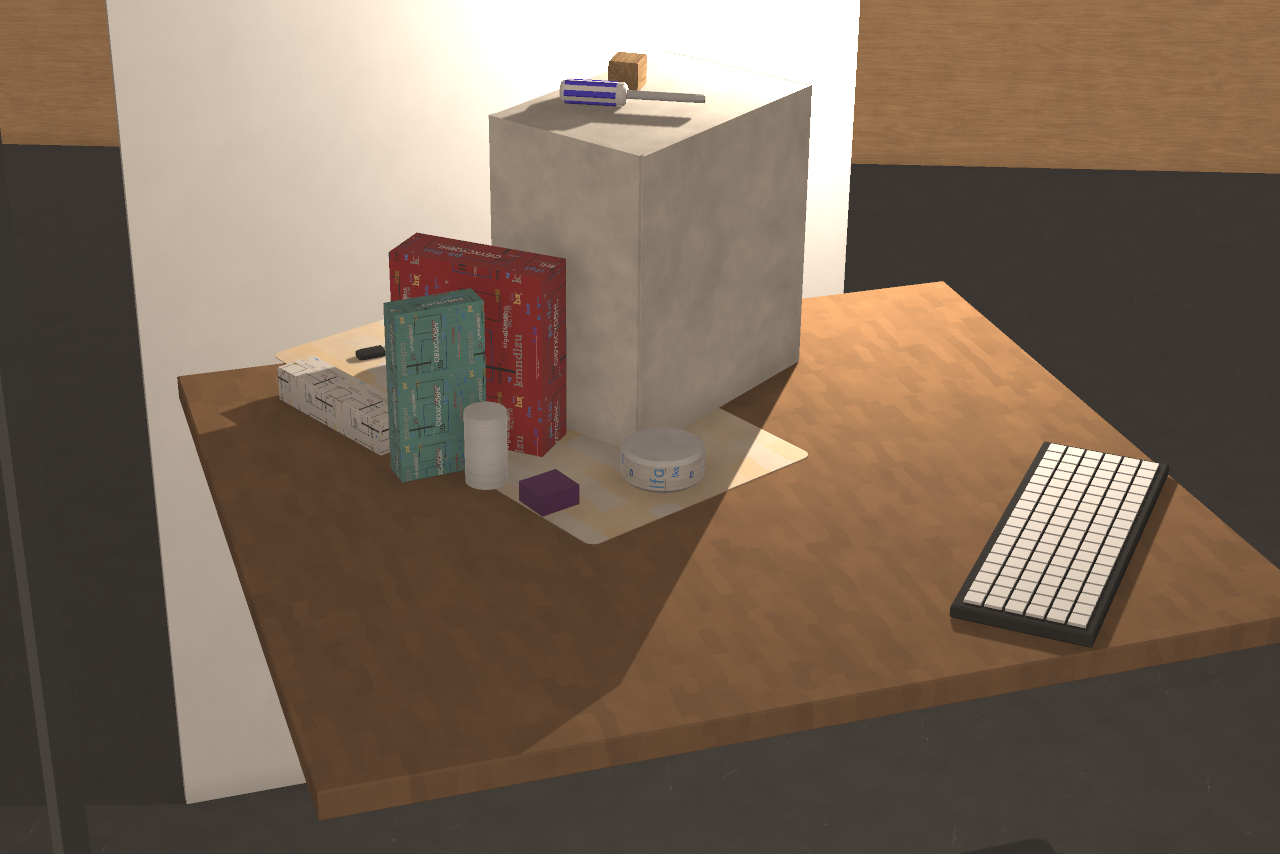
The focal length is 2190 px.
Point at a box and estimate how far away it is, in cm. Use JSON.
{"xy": [337, 401], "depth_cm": 228.3}
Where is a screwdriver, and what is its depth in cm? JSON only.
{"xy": [615, 93], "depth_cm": 223.8}
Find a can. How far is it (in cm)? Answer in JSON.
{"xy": [662, 459], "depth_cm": 217.6}
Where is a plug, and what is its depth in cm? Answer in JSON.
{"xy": [370, 352], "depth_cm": 245.7}
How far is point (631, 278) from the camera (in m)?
2.18
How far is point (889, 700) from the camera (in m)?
1.88
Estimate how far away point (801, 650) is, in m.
1.93
